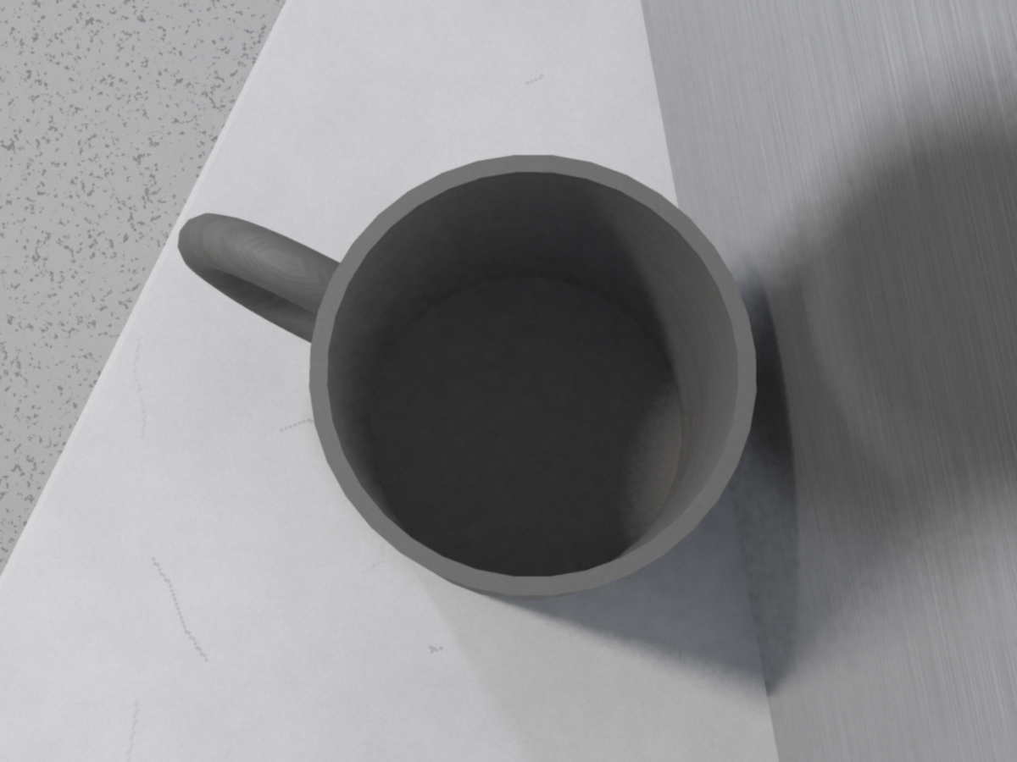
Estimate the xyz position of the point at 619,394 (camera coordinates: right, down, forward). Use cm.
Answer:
(2.4, 0.3, 32.7)

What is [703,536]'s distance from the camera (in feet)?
1.071

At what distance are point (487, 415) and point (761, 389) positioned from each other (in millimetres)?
73

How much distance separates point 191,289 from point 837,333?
170 millimetres

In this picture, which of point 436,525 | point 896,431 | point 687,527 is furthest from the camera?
point 436,525

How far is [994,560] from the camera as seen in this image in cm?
16.1

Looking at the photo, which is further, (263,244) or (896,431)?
(263,244)

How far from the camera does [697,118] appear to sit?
29.6 centimetres

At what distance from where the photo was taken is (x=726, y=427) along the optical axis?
252 millimetres

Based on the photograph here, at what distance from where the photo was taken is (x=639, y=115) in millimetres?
341

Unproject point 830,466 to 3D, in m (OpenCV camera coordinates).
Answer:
(0.049, 0.013, 0.229)

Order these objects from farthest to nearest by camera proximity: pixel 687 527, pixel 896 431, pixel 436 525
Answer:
pixel 436 525 > pixel 687 527 > pixel 896 431

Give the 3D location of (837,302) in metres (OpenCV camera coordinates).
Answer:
(0.046, -0.011, 0.210)

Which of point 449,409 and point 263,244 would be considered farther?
point 449,409

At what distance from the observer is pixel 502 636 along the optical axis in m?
0.323

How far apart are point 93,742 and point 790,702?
0.147 meters

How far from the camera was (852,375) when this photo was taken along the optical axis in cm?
20.8

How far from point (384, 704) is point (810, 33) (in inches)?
7.07

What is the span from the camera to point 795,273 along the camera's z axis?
233mm

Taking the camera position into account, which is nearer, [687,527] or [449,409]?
[687,527]

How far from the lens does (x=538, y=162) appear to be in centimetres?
25.2

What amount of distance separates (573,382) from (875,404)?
0.133 metres

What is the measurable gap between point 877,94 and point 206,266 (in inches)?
5.55
